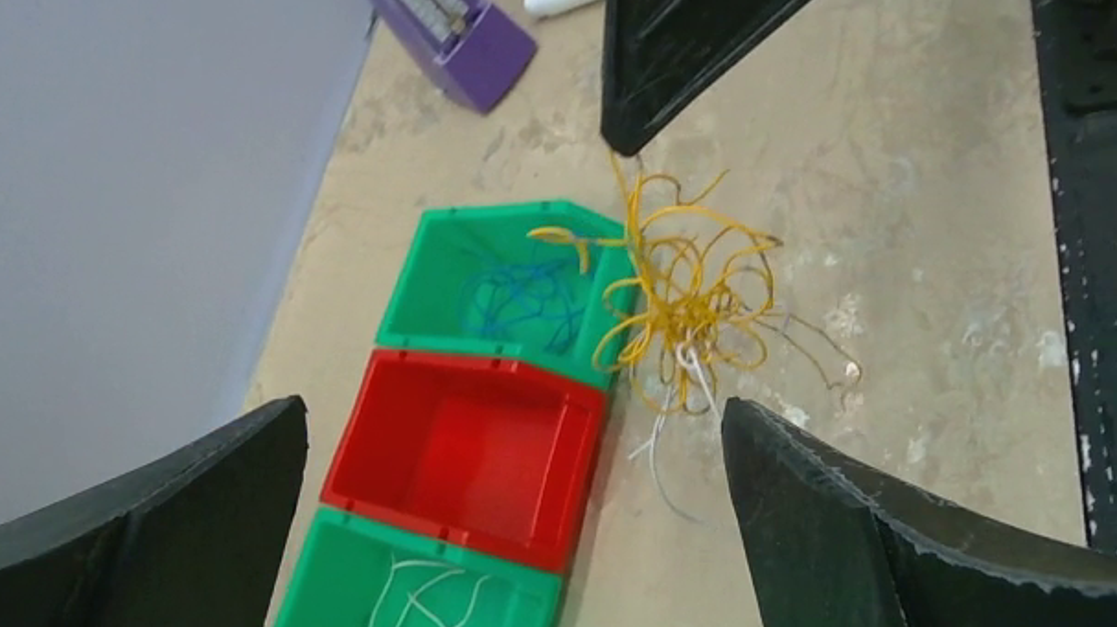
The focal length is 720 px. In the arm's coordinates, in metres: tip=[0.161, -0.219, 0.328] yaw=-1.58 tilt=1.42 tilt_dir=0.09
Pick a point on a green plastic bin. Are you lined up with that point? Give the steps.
Green plastic bin: pixel (345, 611)
Spot straight below the gripper: (848, 607)
Gap right in the image ≈ -0.336 m
Gap up in the image ≈ 0.018 m
Image right, in the arm's axes = (cos(yaw), sin(yaw)) = (cos(-1.58), sin(-1.58)) = (-0.009, -1.000)
Image up, in the arm's axes = (-sin(yaw), cos(yaw)) = (1.000, -0.009)
Move = gap right * image right + gap up * image up = -0.336 * (-0.009, -1.000) + 0.018 * (1.000, -0.009) = (0.021, 0.336) m
Goal = tip + move = (0.161, -0.219) + (0.021, 0.336) = (0.182, 0.117) m
Length of the move = sqrt(0.021^2 + 0.336^2) = 0.337 m
Lined up (within 0.02 m)? 0.337 >= 0.02, so no
